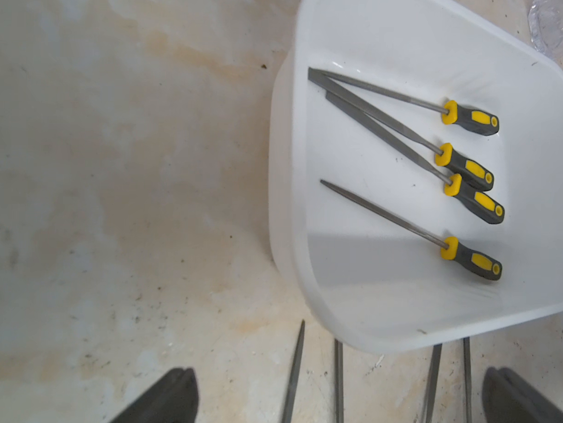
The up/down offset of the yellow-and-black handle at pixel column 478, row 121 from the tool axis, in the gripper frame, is 0.03 meters up.
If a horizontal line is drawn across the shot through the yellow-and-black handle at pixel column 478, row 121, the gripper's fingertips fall below it.
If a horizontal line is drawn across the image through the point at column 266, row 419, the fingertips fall above it.
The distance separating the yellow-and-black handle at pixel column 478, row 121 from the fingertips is 0.22 meters.
